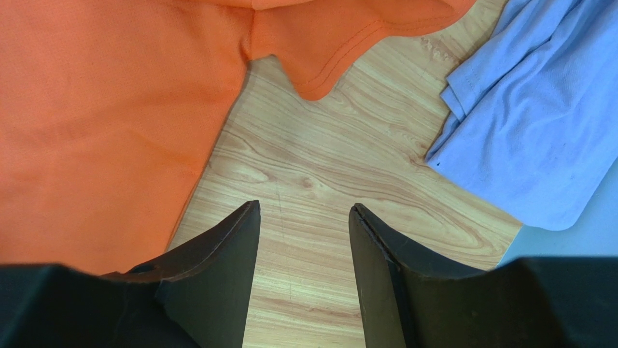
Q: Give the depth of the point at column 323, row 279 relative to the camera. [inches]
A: About 11.2 in.
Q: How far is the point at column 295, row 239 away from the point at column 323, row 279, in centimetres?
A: About 5.4 cm.
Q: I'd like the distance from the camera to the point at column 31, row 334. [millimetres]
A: About 32 mm.
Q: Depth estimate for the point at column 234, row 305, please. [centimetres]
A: About 10.0 cm.
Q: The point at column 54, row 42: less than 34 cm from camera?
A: Yep.
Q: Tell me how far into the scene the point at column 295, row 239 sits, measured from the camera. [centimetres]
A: About 26.0 cm.
